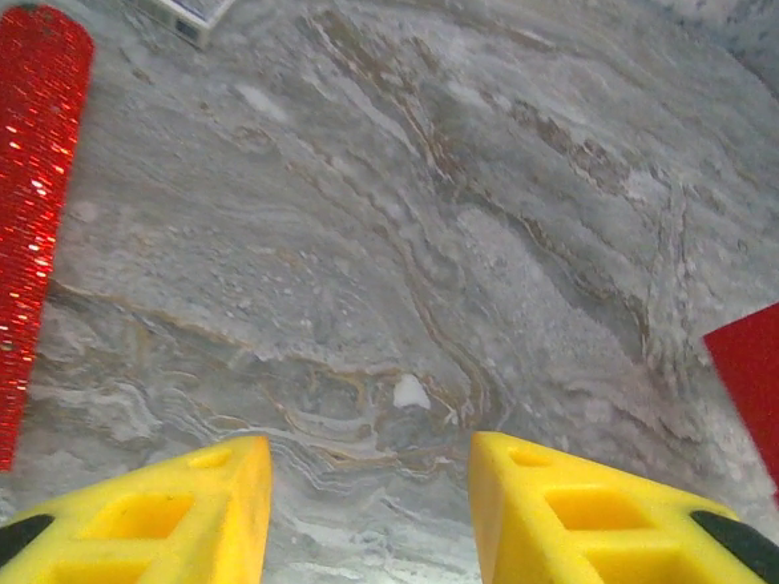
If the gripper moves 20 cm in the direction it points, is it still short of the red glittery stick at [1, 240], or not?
no

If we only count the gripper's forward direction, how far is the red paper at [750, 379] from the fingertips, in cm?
19.0

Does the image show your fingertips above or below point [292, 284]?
below

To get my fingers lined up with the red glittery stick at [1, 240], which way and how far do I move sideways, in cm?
left by 13.1

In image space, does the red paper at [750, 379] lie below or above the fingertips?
above

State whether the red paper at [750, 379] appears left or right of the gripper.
right

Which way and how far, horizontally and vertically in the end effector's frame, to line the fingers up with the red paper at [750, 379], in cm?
right by 23.7; down by 12.8

